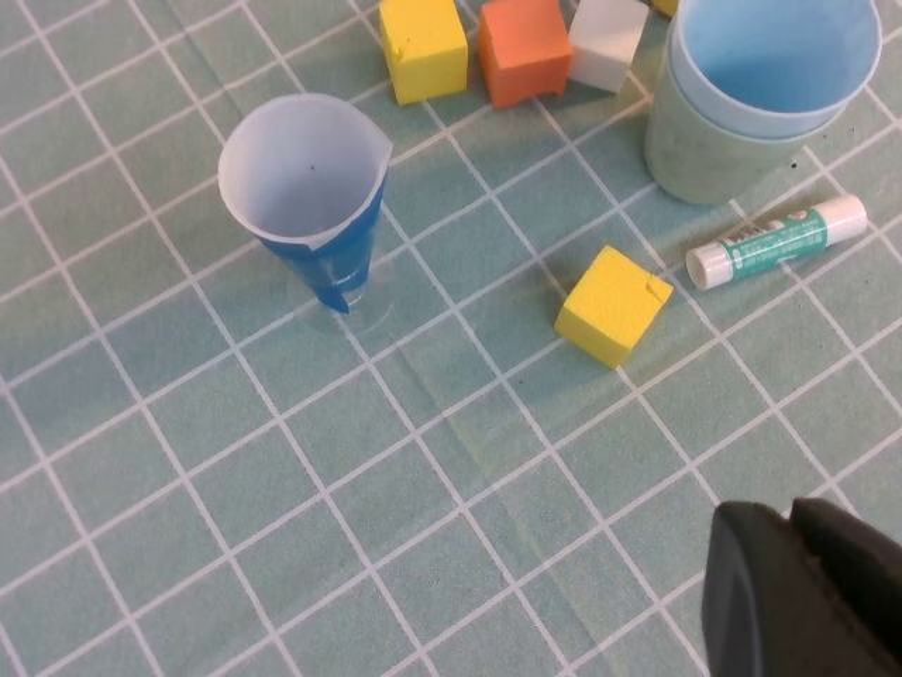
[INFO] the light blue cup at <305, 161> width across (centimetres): 5.9
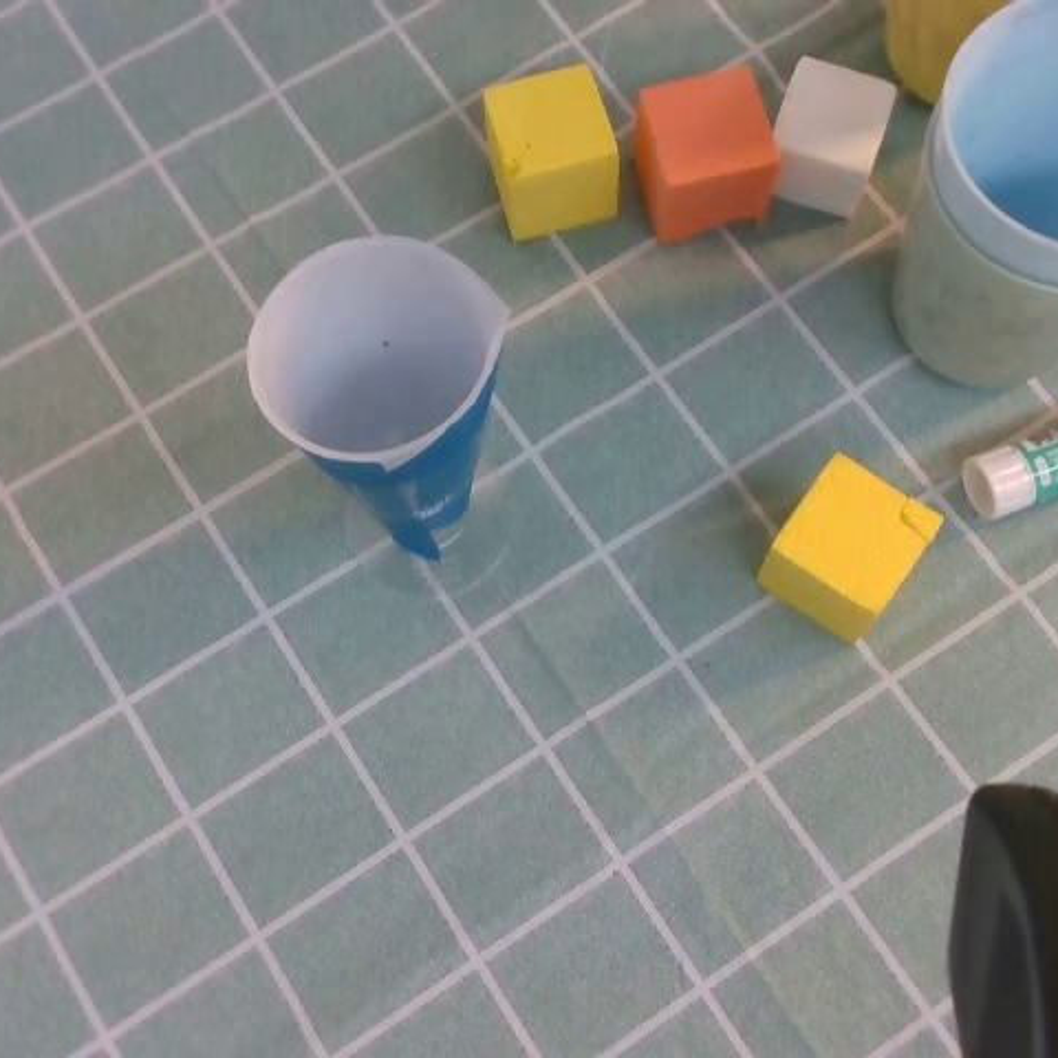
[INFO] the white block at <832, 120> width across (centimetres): 3.2
